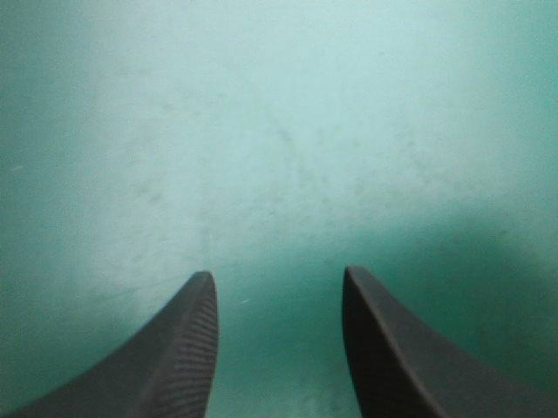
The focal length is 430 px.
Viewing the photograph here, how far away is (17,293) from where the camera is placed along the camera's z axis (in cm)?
19.9

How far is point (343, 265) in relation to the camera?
272mm

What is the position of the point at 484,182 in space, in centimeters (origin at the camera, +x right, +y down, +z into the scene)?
(16.5, -0.4, 34.4)

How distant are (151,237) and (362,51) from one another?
213mm

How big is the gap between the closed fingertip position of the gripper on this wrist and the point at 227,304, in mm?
124

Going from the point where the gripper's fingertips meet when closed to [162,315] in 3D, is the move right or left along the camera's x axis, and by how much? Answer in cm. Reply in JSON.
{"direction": "left", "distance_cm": 2.6}

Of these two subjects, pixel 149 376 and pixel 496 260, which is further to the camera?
pixel 496 260

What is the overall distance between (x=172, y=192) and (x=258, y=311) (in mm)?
82

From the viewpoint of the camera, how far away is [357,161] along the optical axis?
0.301 m

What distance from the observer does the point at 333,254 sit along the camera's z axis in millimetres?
272

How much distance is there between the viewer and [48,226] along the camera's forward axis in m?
0.212

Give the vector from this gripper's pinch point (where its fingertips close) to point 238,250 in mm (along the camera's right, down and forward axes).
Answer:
(-23, 5, 128)

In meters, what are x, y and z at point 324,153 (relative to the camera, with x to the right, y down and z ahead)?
(0.033, -0.023, 0.292)

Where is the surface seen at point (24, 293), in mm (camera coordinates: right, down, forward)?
(-115, 49, 200)

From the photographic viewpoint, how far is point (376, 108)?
0.322 meters

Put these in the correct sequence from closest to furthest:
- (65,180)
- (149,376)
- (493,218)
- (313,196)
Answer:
(149,376) → (65,180) → (313,196) → (493,218)

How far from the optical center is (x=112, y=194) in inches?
9.00

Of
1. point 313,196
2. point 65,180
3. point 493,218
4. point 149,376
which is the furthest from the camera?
point 493,218

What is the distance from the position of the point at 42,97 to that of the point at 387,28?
0.846ft

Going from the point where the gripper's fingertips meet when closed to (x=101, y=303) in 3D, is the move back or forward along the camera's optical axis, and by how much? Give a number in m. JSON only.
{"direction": "forward", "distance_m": 0.092}

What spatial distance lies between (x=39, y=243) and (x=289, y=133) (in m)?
0.157

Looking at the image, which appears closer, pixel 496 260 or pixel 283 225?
pixel 283 225

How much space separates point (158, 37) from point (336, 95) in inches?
4.99

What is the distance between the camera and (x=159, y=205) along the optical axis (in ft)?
0.778

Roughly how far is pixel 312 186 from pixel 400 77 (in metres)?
0.129

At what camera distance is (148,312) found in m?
0.219
